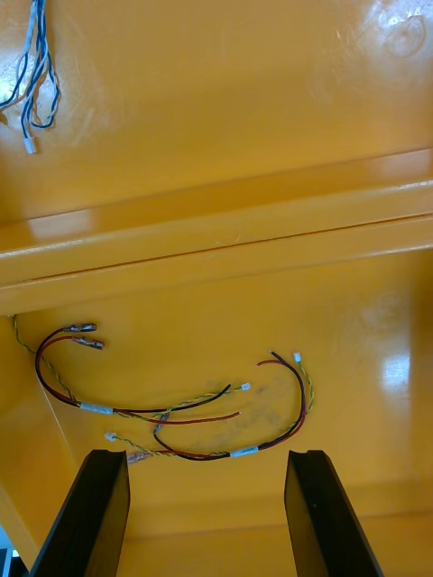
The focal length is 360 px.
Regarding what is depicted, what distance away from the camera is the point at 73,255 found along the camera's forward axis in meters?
0.16

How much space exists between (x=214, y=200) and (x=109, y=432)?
0.20 metres

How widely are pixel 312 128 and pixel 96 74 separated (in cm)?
11.9

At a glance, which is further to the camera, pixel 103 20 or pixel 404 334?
pixel 404 334

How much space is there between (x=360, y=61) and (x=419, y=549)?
362mm

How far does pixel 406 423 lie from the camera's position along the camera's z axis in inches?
10.78

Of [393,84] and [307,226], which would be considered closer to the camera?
[307,226]

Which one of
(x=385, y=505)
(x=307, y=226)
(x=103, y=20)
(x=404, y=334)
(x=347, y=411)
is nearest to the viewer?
(x=307, y=226)

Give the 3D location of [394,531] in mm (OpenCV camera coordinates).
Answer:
(160, 210, 303)

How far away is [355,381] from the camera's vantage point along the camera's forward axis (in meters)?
0.26

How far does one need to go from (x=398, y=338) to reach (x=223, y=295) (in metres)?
0.13

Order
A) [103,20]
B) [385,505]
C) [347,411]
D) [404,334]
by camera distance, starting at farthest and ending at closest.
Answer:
[385,505] > [347,411] > [404,334] > [103,20]

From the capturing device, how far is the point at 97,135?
0.20m

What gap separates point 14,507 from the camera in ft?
0.73

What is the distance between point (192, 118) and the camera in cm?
19.3

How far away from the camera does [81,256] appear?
0.16 m

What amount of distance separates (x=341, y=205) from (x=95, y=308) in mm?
166

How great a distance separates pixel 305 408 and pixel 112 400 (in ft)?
0.47

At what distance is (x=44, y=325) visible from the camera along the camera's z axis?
24.3cm

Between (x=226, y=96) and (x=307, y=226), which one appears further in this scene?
(x=226, y=96)

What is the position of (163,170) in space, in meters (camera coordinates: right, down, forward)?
(-0.026, -0.067, 0.203)

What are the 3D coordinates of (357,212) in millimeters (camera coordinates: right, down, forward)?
(62, -32, 148)

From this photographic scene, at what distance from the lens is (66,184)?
0.21 meters
